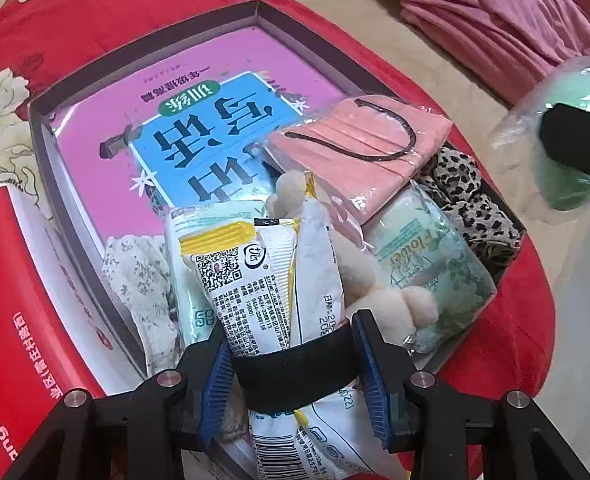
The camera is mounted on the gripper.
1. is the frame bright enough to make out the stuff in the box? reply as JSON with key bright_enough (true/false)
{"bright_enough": true}
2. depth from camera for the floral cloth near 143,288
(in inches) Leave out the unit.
4.6
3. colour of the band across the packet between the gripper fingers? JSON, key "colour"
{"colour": "black"}
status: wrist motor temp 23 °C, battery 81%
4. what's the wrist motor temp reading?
23 °C
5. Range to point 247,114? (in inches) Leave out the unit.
8.7
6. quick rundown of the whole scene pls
An open box holds a mix of small items, including a soft toy, plastic-wrapped packets and patterned cloth. The gripper is at a shiny packet near the front. There's red fabric around the box.
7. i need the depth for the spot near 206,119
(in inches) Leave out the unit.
8.5
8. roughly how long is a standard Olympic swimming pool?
An Olympic swimming pool is 50 metres long.
